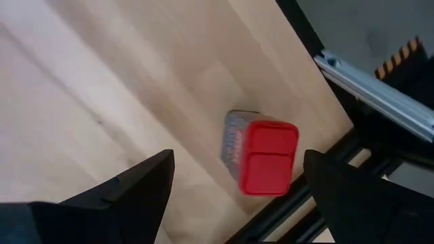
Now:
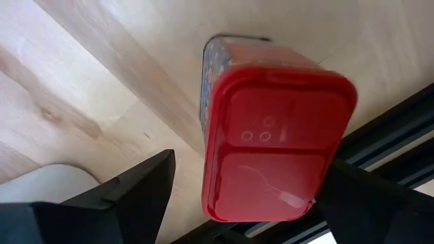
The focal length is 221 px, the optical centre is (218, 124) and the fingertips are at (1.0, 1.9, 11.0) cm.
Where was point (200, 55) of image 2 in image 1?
[221, 123]
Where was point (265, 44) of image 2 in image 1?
[258, 114]
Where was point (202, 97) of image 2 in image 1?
[223, 145]
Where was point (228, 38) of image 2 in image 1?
[238, 113]
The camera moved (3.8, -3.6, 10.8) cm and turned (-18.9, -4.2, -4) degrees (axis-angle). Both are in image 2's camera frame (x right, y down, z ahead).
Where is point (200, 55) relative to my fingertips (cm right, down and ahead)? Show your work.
In image 1: (221, 123)
Lens distortion: small
Corrected for the turn = (221, 123) rotated by (18.9, 4.2, 4) degrees = (241, 48)
Disparity in x = 241 - 200 = 41 px
Pixels from centre = 241 - 218 = 23 px
Depth = (focal length * move right - pixels from centre * move ahead) / disparity = (221 * 3.8 - 23 * 10.8) / 41 = (839.8 - 248.4) / 41 = 591.4 / 41 = 14.4 cm
Right of the camera = (x - centre x) * depth / focal length = (200 - 218) * 14.4 / 221 = -1.2 cm
Down from the camera = (y - centre y) * depth / focal length = (55 - 124) * 14.4 / 221 = -4.5 cm
From the fingertips = (right, down, depth) - fingertips = (-1.2, -4.5, 14.4) - (1.0, 1.9, 11.0) = (-2.2, -6.4, 3.4) cm
Between the fingers? no
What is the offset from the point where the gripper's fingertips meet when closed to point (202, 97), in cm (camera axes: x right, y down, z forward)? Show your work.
In image 1: (223, 145)
Lens distortion: small
Corrected for the turn = (223, 145) rotated by (18.9, 4.2, 4) degrees = (241, 72)
Disparity in x = 241 - 202 = 39 px
Pixels from centre = 241 - 218 = 23 px
Depth = (focal length * move right - pixels from centre * move ahead) / disparity = (221 * 3.8 - 23 * 10.8) / 39 = (839.8 - 248.4) / 39 = 591.4 / 39 = 15.2 cm
Right of the camera = (x - centre x) * depth / focal length = (202 - 218) * 15.2 / 221 = -1.1 cm
Down from the camera = (y - centre y) * depth / focal length = (97 - 124) * 15.2 / 221 = -1.9 cm
From the fingertips = (right, down, depth) - fingertips = (-1.1, -1.9, 15.2) - (1.0, 1.9, 11.0) = (-2.1, -3.8, 4.2) cm
Between the fingers? no
